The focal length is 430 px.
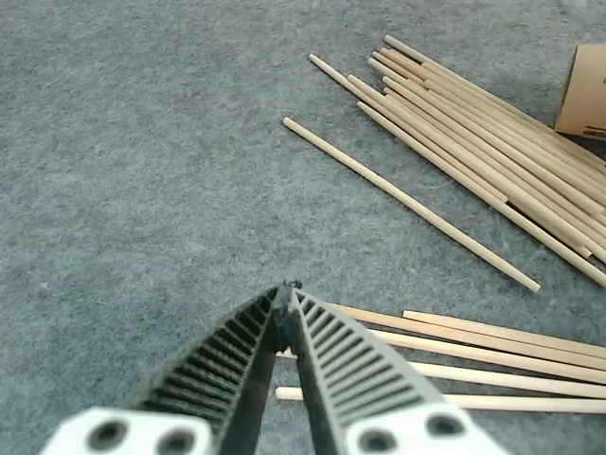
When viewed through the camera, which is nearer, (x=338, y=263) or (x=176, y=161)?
(x=338, y=263)

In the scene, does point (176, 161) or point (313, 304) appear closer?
point (313, 304)

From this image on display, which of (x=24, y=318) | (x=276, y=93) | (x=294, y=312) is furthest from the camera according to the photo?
(x=276, y=93)

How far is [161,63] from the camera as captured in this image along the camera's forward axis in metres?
0.367

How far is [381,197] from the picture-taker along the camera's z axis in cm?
26.8

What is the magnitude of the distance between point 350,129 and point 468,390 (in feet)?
0.605

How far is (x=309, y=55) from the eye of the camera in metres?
0.358

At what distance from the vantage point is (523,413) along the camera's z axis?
0.634ft

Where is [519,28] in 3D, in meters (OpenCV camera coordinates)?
(0.182, -0.167, 0.360)

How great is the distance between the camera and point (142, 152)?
308 mm

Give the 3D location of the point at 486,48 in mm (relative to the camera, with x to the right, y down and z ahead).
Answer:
(148, -145, 348)

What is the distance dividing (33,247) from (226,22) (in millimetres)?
259

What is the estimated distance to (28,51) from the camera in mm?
394

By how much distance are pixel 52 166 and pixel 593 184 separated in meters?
0.357

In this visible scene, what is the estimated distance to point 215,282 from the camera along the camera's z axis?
243mm

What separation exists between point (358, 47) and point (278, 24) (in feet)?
0.266

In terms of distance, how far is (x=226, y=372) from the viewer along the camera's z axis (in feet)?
0.311
